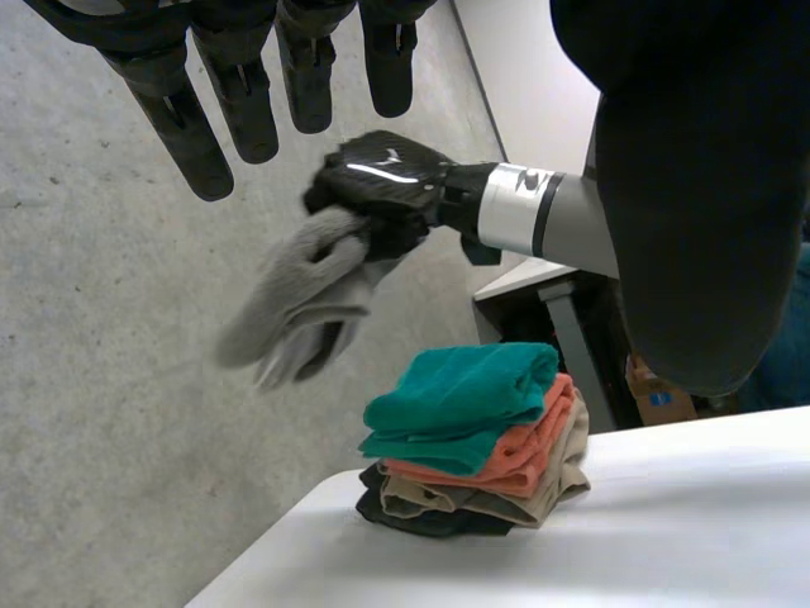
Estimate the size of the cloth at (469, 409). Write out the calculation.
Real span ≈ 21.5 cm
Opposite edges: (367, 409), (542, 409)
Span in the image = 542 - 367 = 175 px
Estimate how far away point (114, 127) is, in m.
0.76
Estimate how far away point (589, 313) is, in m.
1.80
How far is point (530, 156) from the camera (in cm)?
258.2
